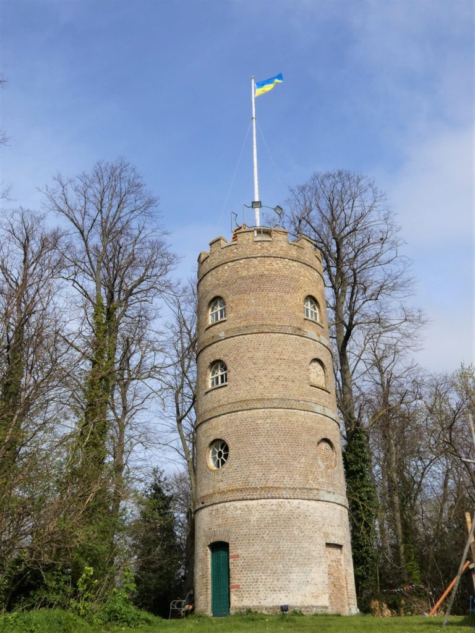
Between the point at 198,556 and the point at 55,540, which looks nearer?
the point at 55,540

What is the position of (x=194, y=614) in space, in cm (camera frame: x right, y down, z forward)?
(-123, 855, 1719)

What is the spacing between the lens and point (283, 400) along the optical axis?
18.0 m

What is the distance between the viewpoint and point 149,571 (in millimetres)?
25922

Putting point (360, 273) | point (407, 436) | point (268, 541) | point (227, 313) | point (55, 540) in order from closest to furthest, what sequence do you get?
point (55, 540)
point (268, 541)
point (227, 313)
point (360, 273)
point (407, 436)

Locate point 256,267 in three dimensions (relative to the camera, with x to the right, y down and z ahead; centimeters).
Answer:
(62, -163, 1984)

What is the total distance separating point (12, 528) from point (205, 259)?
11.2 meters

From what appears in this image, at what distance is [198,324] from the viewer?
21062 millimetres

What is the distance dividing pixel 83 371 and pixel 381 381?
1777 centimetres

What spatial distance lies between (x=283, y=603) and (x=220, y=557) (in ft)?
7.68

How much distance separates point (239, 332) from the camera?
1908 cm

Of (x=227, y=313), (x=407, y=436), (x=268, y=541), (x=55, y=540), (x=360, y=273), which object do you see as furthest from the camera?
(x=407, y=436)

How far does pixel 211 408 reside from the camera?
19.0 meters

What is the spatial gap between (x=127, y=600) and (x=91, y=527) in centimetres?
218

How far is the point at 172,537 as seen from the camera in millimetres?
28391

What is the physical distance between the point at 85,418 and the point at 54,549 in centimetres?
503

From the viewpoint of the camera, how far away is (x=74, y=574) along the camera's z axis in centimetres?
1639

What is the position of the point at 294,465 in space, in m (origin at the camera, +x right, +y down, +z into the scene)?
(1.66, 4.33, 17.38)

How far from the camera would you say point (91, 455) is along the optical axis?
53.6 ft

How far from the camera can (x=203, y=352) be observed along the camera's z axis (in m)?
20.2

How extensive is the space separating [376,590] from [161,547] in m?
10.0

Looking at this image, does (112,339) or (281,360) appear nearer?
(281,360)

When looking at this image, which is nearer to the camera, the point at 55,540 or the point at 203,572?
the point at 55,540
